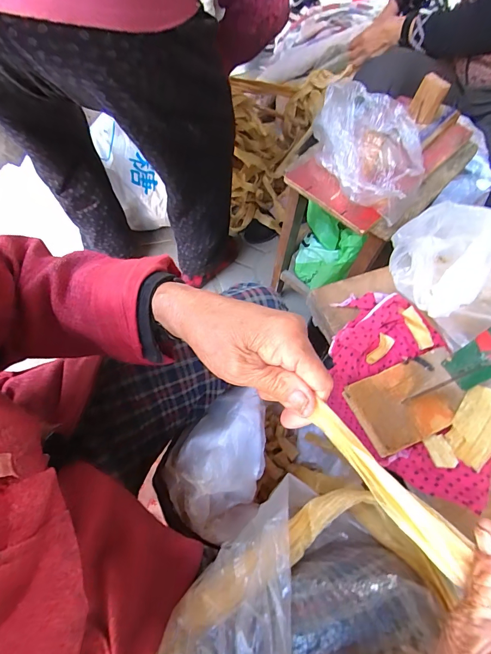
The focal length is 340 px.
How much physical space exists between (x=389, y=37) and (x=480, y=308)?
2.630 feet

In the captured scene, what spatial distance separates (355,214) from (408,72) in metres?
0.574

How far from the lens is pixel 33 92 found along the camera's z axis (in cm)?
44.3

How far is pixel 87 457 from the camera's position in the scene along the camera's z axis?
35.3 centimetres

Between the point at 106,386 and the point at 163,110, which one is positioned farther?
the point at 163,110

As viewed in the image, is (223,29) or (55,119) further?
(223,29)

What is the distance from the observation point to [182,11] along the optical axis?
370 mm

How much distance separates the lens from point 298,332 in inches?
8.27

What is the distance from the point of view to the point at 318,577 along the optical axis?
0.993ft

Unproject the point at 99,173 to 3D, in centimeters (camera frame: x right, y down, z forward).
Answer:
(-32.3, -34.0, 74.1)

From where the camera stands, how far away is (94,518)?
1.065 feet

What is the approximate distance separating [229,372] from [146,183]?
0.828m

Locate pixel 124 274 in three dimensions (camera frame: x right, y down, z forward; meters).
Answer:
(-0.094, -0.041, 0.262)

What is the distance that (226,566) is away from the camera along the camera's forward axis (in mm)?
313

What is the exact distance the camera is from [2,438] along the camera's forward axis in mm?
229

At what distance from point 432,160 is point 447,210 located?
0.358 m

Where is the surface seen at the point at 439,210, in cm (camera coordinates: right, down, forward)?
(20.6, -12.4, 35.6)

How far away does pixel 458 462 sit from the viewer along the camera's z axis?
0.342m

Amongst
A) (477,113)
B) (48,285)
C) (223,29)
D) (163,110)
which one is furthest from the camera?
(477,113)

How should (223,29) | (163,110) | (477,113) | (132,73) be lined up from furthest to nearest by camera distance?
(477,113) → (223,29) → (163,110) → (132,73)

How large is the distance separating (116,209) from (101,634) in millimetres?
783

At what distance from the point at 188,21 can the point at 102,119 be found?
1.800 ft

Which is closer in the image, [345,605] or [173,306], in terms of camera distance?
[173,306]
